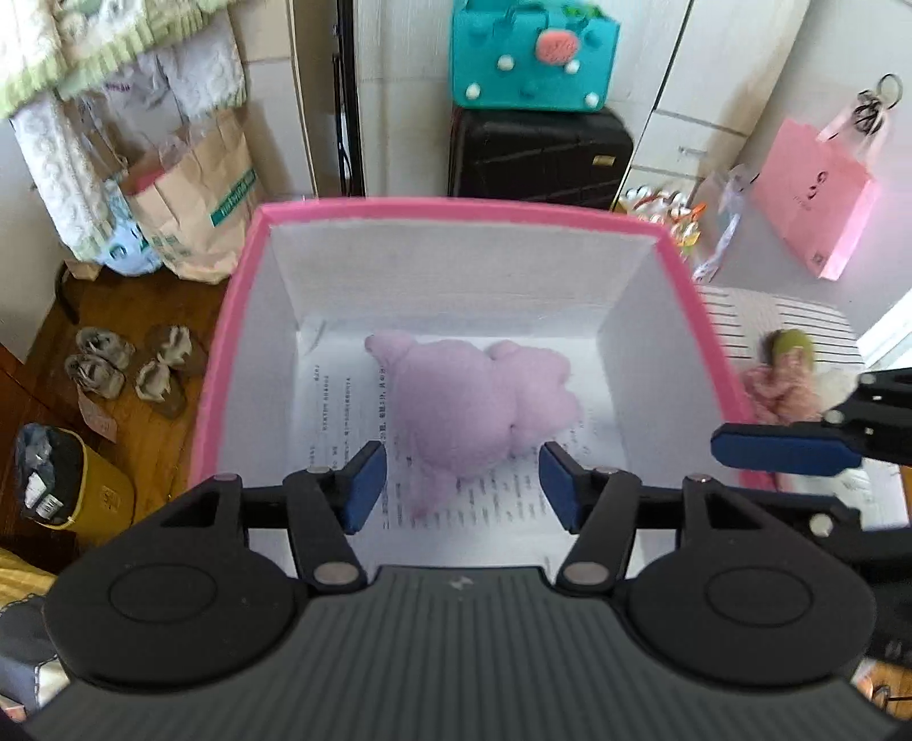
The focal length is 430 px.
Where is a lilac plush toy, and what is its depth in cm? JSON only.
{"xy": [467, 407], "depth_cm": 21.5}
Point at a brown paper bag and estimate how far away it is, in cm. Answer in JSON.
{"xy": [194, 214], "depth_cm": 74.8}
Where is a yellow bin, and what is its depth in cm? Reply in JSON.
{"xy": [109, 489], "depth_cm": 64.5}
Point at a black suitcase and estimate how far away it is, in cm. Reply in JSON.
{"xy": [514, 155], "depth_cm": 73.3}
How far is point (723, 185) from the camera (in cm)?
96.9
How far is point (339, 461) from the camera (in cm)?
22.5
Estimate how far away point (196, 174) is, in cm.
71.1
